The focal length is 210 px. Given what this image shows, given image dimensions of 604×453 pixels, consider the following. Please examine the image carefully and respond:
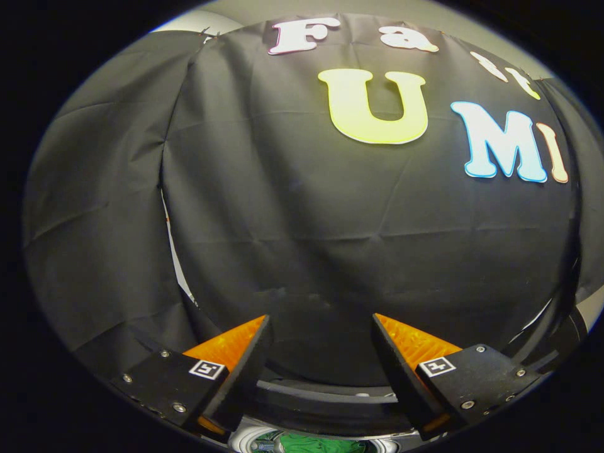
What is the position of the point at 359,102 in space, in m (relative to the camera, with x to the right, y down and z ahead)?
(0.148, -0.404, 0.463)

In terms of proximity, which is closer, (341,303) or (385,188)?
(385,188)

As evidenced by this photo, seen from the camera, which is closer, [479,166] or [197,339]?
[479,166]

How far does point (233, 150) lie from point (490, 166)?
0.745 metres

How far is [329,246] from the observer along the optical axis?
51.9 centimetres

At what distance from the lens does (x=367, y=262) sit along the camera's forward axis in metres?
0.514

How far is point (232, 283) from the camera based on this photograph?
1.786ft

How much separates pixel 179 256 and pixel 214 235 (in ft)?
0.473

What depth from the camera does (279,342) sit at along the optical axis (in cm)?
58.8

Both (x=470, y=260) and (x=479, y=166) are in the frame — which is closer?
(x=479, y=166)

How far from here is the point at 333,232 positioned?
513 mm

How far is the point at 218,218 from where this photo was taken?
0.513 metres

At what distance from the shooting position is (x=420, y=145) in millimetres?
453

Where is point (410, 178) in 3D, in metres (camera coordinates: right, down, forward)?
(0.278, -0.148, 0.471)

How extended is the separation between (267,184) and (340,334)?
554 mm

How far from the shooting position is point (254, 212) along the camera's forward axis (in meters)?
0.519

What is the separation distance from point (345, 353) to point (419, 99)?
985mm

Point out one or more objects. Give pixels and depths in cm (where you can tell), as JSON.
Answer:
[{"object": "washing machine", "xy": [325, 403]}, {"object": "clothes", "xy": [319, 445]}, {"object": "black cloth wall", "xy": [319, 239], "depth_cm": 52.0}]
